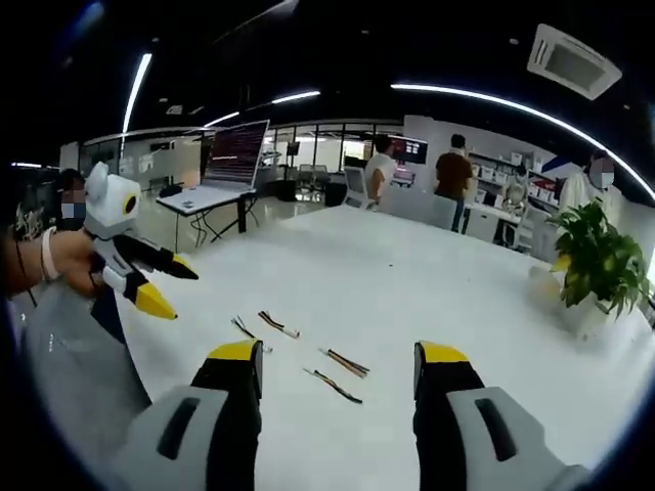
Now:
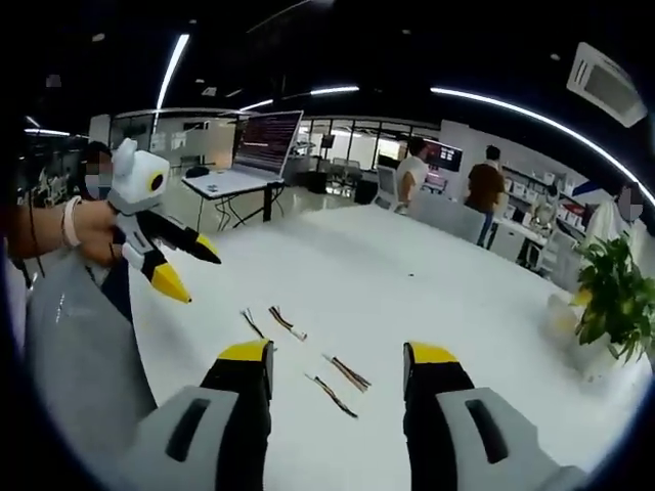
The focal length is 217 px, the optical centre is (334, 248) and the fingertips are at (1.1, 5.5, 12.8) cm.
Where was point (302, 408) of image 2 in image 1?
[306, 402]
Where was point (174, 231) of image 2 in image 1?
[150, 253]
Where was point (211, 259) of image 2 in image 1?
[189, 276]
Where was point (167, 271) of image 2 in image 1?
[150, 290]
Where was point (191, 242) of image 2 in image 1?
[168, 262]
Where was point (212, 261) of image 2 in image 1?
[190, 278]
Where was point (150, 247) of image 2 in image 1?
[130, 268]
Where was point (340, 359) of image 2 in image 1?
[335, 350]
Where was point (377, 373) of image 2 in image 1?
[376, 360]
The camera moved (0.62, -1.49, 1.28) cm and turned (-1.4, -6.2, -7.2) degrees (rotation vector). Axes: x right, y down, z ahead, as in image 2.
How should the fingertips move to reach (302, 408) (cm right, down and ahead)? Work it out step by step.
Same point in image 1: (306, 402)
Lens distortion: too large to triangulate
Depth by eye ≈ 20.8 cm
Right of the camera ≈ -3.9 cm
Down from the camera ≈ 19.4 cm
From the fingertips = (right, down, depth) - fingertips = (-3.9, 19.4, 20.8) - (1.1, 5.5, 12.8) = (-5.0, 13.9, 8.0) cm
Between the fingers? no
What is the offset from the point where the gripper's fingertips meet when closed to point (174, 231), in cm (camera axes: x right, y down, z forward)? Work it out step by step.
Same point in image 1: (150, 253)
Lens distortion: too large to triangulate
Depth by eye ≈ 23.2 cm
Right of the camera ≈ -21.5 cm
Down from the camera ≈ -2.3 cm
From the fingertips = (right, down, depth) - fingertips = (-21.5, -2.3, 23.2) - (1.1, 5.5, 12.8) = (-22.6, -7.8, 10.4) cm
Between the fingers? no
